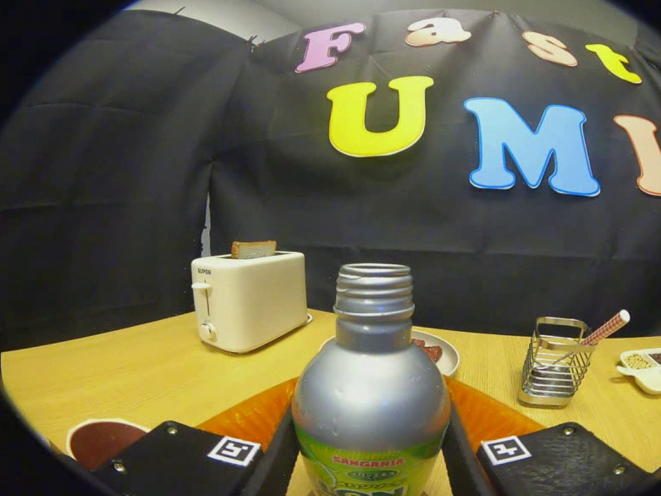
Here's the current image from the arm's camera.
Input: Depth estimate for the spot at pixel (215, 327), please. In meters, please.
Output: 0.388 meters
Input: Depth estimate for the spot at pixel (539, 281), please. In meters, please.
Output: 0.464 meters
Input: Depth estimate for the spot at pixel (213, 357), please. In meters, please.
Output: 0.362 meters
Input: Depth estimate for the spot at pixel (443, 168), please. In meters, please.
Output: 0.573 meters
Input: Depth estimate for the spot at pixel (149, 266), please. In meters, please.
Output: 0.780 meters
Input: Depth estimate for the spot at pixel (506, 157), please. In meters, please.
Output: 0.502 meters
